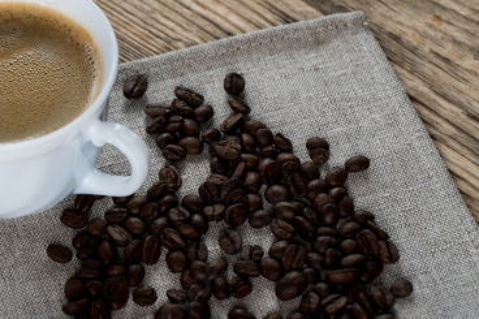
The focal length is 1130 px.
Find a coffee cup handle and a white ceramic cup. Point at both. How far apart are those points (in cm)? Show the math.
Coffee cup handle: pixel (126, 149), depth ≈ 43.0 cm
White ceramic cup: pixel (27, 158), depth ≈ 41.9 cm
Gap in the image plane ≈ 3.6 cm
Depth gap = 43.0 - 41.9 = 1.1 cm
Straight-line distance = √(gap in the image plane² + depth gap²) = √(3.6² + 1.1²) = 3.8 cm
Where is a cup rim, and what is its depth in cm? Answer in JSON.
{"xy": [14, 143], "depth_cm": 41.2}
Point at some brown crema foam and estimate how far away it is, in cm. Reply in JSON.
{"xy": [1, 72], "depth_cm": 45.4}
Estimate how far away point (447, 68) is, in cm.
54.0
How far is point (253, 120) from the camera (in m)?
0.508
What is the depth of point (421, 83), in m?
0.535
